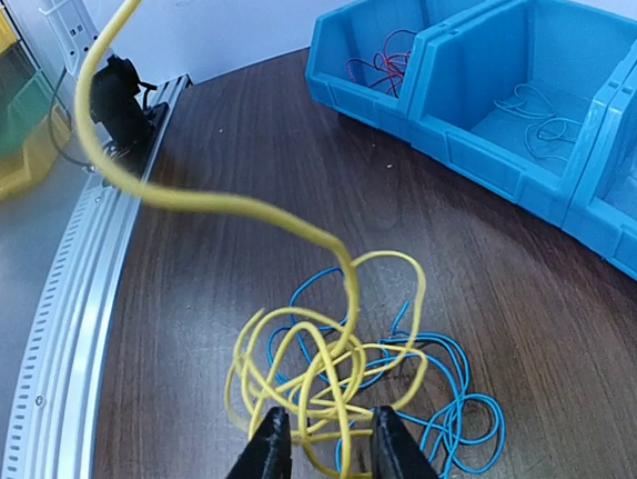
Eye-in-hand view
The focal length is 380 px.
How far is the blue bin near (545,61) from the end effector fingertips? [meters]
0.45 m
